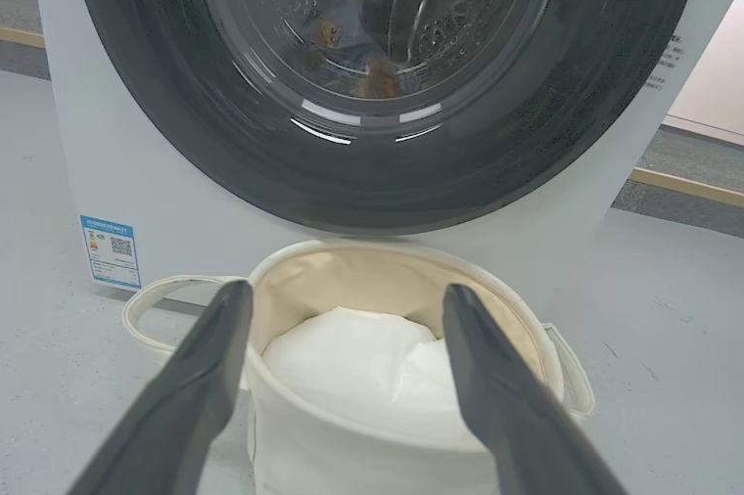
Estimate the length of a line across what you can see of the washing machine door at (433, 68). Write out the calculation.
Actual size ≈ 46.9 cm
Opposite edges: (116, 68), (652, 68)
Size in pixels = 652 − 116 = 536 px
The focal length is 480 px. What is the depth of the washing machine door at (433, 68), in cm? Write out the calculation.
Distance = focal length × actual size / size in pixels = 480 × 46.9 / 536 = 42.0 cm
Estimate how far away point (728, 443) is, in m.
0.71
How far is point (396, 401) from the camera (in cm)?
53.2
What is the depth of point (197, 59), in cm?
45.0
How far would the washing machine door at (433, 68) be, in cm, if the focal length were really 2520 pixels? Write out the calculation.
Distance = focal length × actual size / size in pixels = 2520 × 46.9 / 536 = 220.5 cm
